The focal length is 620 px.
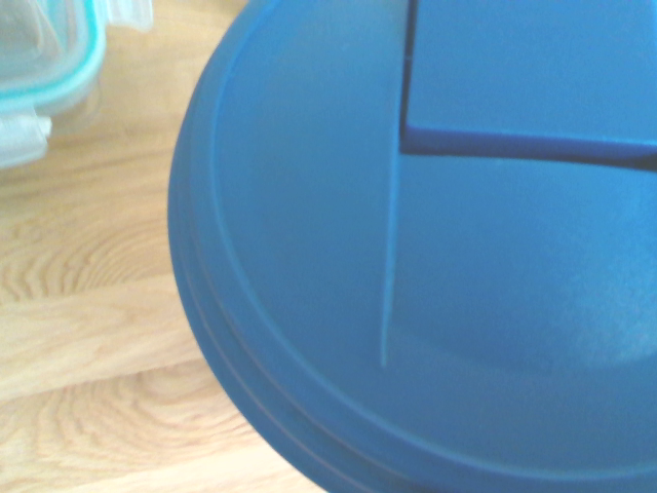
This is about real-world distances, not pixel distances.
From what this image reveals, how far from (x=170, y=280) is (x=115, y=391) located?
0.215ft

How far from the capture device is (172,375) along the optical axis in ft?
1.104

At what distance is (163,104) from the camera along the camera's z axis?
15.31 inches

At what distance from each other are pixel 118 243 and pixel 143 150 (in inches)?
2.37

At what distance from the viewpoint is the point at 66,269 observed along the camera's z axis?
35.0 centimetres

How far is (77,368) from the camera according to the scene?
0.334 m

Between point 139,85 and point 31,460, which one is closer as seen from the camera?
point 31,460

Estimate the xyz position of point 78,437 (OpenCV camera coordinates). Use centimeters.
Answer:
(-12.9, 10.1, 32.3)

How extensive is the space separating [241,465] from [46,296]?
0.462 feet

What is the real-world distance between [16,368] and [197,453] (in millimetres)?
106

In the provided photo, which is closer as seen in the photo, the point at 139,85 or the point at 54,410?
the point at 54,410

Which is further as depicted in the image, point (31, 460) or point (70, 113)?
point (70, 113)

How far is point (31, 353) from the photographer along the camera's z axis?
334 millimetres

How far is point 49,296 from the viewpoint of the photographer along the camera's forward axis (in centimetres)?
34.5

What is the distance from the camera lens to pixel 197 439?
327 millimetres

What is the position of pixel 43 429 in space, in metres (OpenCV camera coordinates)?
(-0.147, 0.097, 0.323)

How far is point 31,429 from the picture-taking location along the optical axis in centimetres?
32.2

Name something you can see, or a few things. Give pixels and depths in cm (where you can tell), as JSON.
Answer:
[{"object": "blue lid", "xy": [431, 267]}, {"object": "clip-lid container", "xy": [42, 73], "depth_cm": 31.8}]
